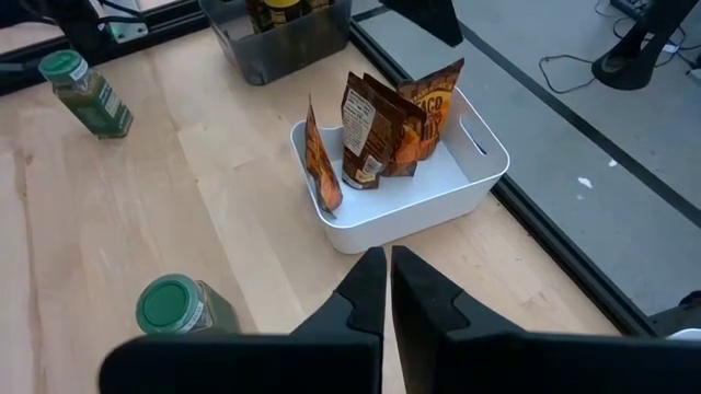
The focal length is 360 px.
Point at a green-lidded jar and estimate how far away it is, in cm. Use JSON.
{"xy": [83, 92], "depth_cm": 41.4}
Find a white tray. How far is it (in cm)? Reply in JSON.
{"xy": [458, 176], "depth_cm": 42.9}
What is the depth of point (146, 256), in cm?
38.8
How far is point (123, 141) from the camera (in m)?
0.477
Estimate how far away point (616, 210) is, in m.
1.358
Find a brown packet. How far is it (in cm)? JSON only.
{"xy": [374, 119], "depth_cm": 35.6}
